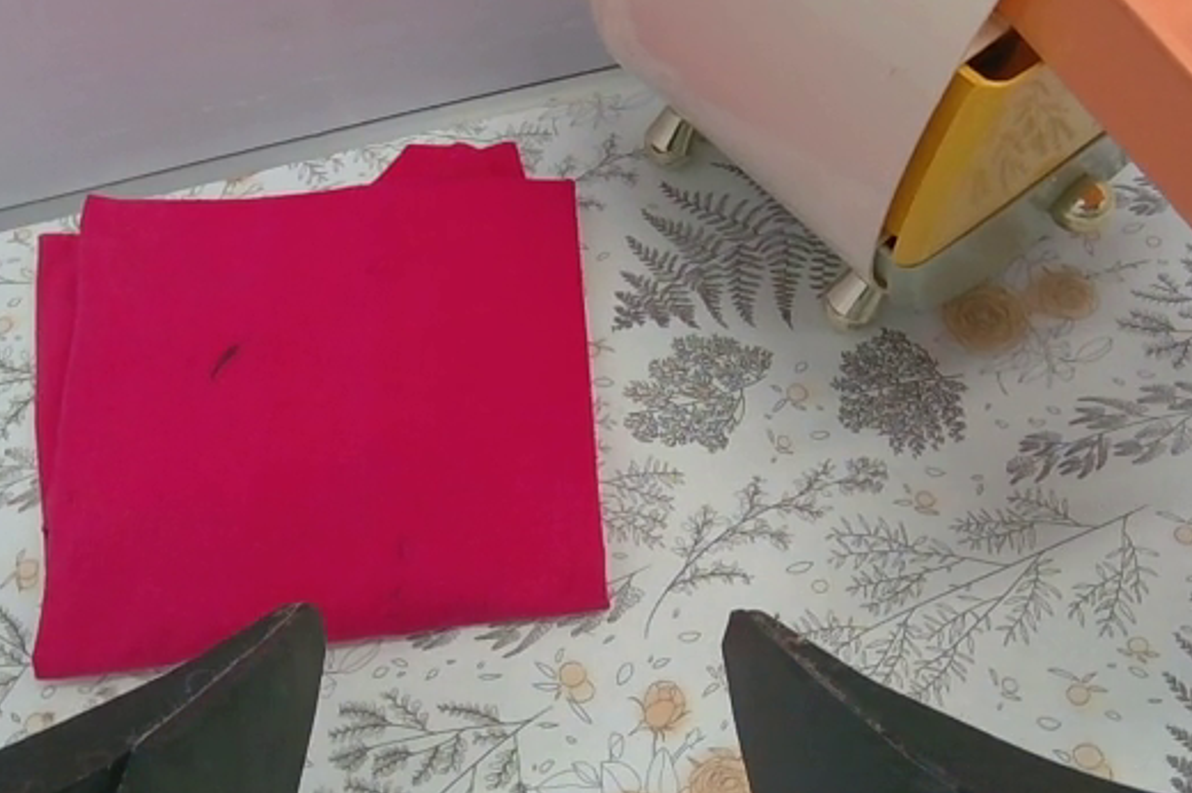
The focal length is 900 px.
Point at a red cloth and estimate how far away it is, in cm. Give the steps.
Pixel: (319, 397)
Endpoints: (36, 439), (589, 368)
Span in the image = √((589 − 36)² + (439 − 368)²) = 558 px
Physical span ≈ 25.5 cm
Distance from the camera = focal length × physical span / span in the image = 900 × 25.5 / 558 = 41.1 cm
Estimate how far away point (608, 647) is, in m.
0.370
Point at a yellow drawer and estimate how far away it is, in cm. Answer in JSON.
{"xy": [996, 156], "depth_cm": 28.3}
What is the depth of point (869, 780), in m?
0.089
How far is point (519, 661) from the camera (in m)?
0.370
